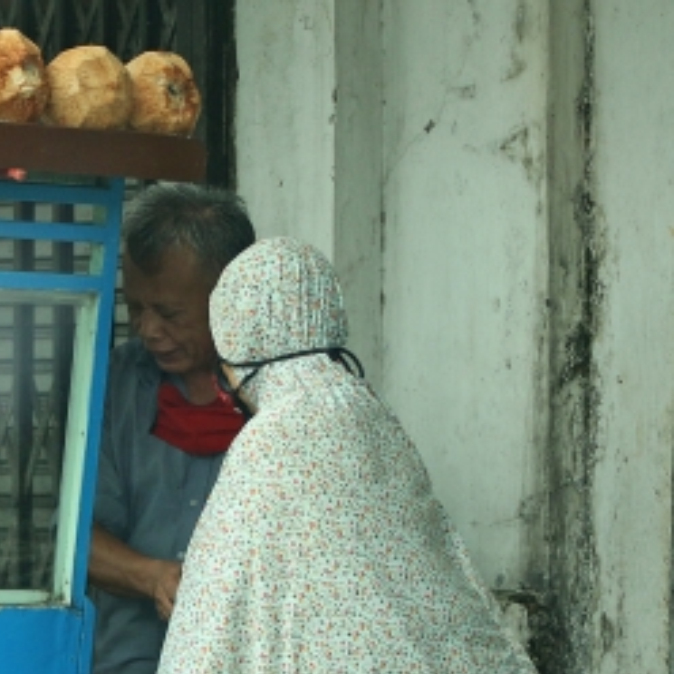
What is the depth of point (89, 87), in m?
6.053
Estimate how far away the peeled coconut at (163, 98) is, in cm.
622.3
